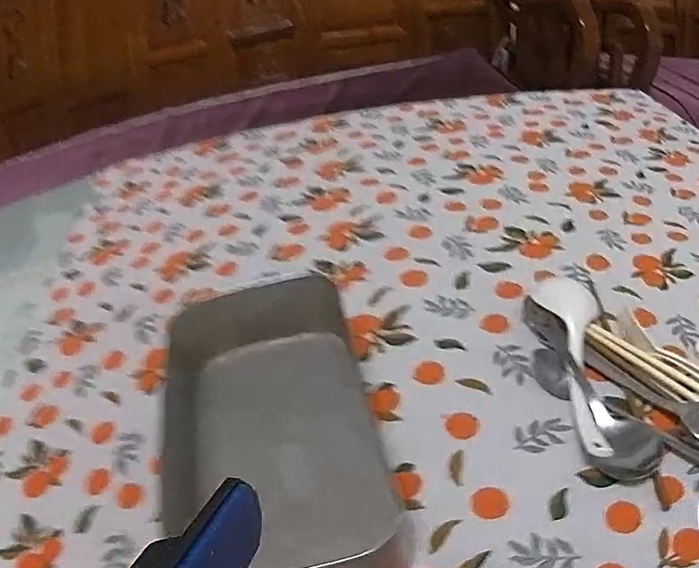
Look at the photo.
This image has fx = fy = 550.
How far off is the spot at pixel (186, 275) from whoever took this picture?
501 mm
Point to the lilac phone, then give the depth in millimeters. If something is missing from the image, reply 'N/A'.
N/A
